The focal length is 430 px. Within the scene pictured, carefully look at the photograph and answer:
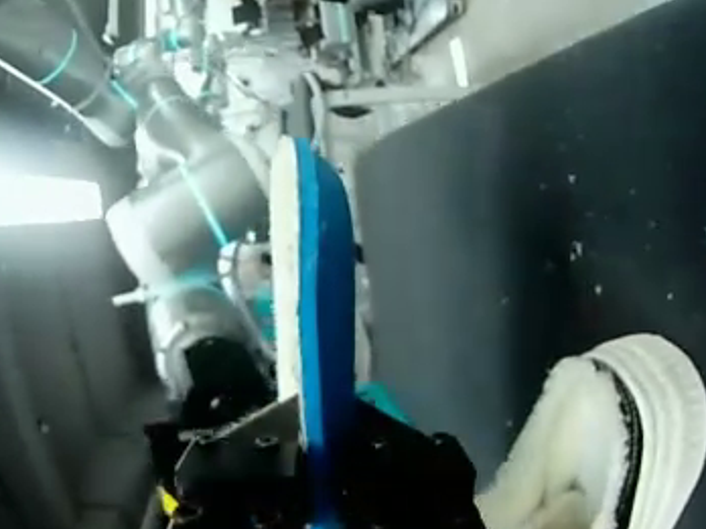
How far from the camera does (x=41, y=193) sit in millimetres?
2134

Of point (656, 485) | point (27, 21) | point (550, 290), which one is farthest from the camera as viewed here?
point (27, 21)

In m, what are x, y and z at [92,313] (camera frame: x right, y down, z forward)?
(-2.760, 0.547, 3.952)

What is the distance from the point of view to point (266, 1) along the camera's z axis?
2.91 meters

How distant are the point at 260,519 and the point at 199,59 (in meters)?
1.99

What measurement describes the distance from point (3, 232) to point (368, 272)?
3337 mm

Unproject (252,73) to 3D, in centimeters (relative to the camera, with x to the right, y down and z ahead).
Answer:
(-110.6, -213.9, 438.7)

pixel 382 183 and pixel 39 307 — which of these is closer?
pixel 382 183

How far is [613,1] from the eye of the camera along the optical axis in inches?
29.23

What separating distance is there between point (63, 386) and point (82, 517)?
1298mm

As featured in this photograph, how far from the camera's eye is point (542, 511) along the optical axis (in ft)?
0.58

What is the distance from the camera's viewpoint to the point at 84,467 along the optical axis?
3.26m

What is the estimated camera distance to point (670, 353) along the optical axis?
0.14 meters

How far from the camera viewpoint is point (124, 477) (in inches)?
140.29

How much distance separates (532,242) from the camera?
0.25 metres

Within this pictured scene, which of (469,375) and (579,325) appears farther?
(469,375)

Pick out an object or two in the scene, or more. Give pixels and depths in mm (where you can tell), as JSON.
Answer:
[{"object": "shoe", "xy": [615, 459], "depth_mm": 124}, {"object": "insole", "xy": [307, 337]}]

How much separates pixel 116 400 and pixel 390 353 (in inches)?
183.74
